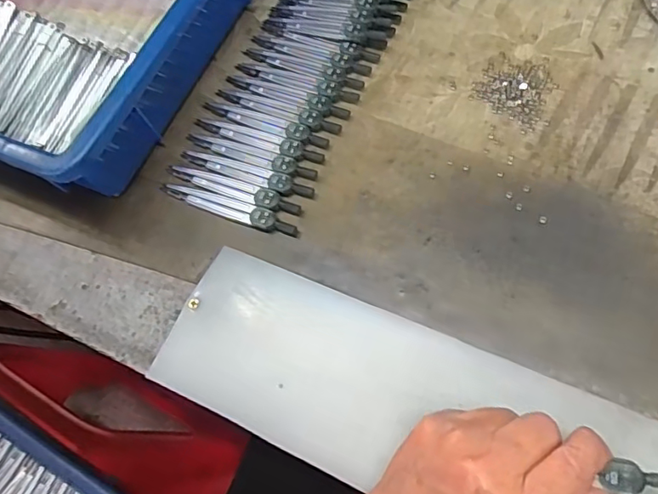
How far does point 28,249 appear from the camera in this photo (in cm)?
40.7

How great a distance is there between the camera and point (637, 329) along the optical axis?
324mm

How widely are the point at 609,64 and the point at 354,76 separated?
192 millimetres

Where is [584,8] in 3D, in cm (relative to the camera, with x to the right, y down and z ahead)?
(20.4, -19.0, 40.3)

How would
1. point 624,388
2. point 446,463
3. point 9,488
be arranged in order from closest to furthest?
point 446,463 < point 624,388 < point 9,488

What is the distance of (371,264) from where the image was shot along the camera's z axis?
1.198 ft

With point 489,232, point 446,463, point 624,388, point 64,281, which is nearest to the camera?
point 446,463

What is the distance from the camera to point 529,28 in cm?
40.5

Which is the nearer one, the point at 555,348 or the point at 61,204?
the point at 555,348

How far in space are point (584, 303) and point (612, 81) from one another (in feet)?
0.551

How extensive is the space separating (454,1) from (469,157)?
14.8cm

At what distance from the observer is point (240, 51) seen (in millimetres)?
443

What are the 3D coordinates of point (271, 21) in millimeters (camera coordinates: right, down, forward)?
(-48, -193, 445)

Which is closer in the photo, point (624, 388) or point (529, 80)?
point (624, 388)

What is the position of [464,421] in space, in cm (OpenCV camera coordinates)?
(6.7, 8.2, 28.0)

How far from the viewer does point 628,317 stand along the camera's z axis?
32.7cm

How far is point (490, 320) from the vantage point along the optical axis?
340 millimetres

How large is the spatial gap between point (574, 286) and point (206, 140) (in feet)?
0.910

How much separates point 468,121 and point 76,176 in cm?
26.7

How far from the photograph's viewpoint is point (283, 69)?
427 mm

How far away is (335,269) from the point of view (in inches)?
14.52

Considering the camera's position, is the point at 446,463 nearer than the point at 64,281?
Yes

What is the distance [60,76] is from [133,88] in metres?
0.089
